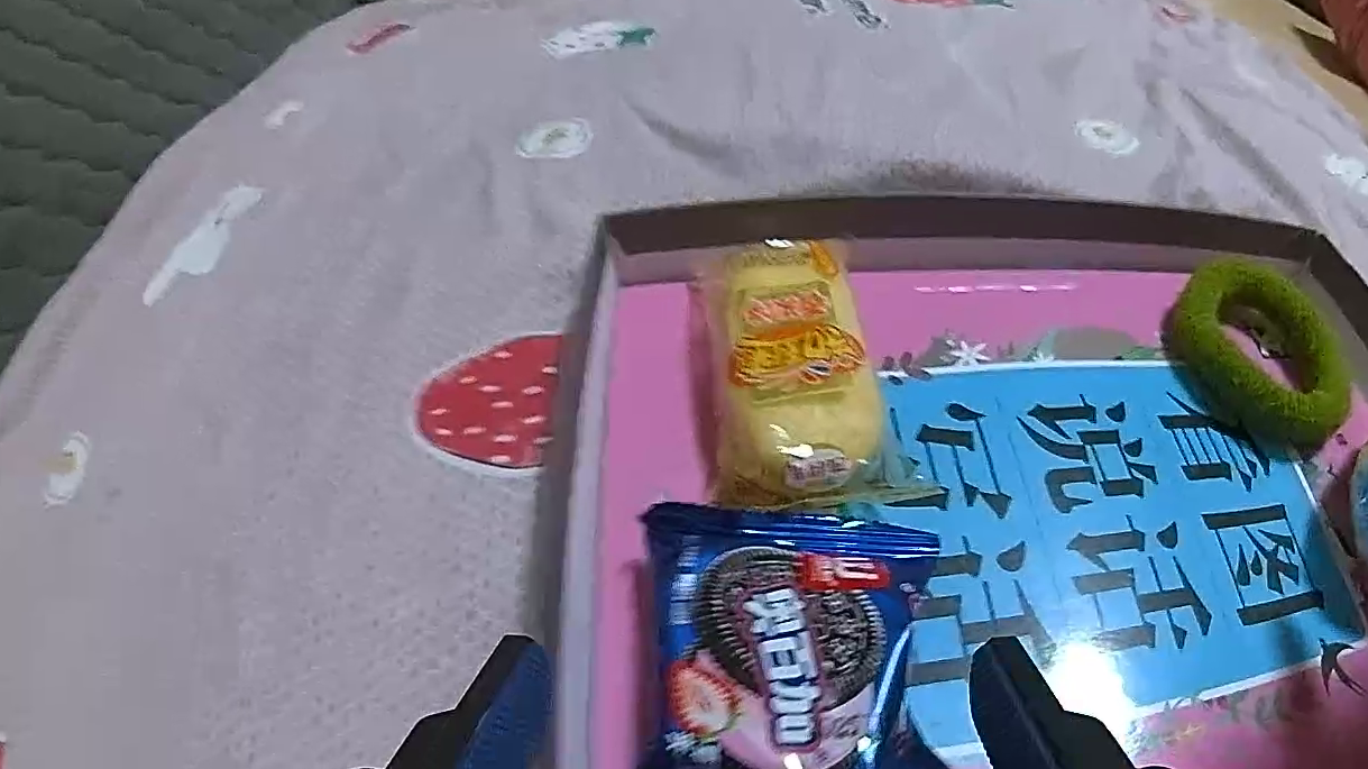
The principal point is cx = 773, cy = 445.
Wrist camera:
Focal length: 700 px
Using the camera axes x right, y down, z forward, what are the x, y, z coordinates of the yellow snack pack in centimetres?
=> [0.8, -0.8, 16.7]
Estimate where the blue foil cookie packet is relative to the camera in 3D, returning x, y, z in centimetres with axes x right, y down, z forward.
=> [0.3, 3.2, 14.0]
